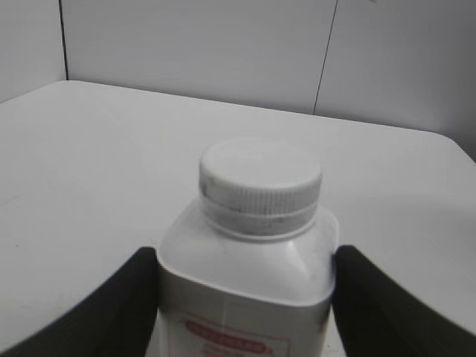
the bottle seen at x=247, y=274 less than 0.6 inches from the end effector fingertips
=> no
